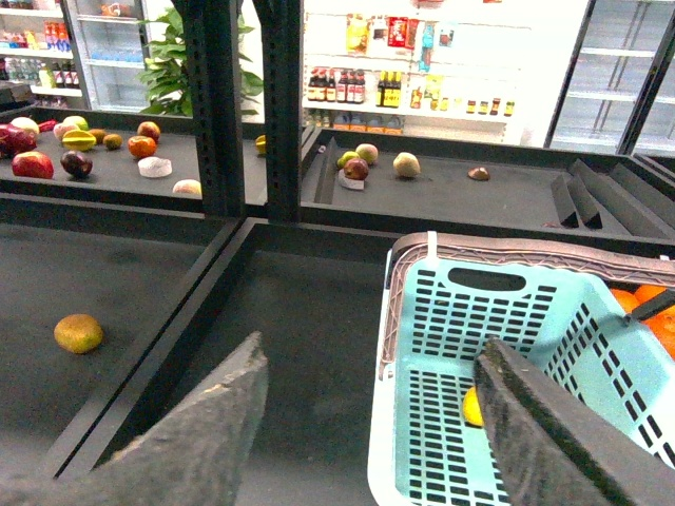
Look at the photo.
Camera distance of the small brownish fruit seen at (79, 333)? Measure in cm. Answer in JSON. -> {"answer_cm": 63.6}
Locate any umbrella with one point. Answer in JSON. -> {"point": null}
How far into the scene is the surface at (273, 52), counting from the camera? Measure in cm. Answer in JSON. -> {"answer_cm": 78.2}
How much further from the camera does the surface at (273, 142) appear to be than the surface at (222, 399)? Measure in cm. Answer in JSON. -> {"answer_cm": 78.8}
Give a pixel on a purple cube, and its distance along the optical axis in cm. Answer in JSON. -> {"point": null, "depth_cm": null}
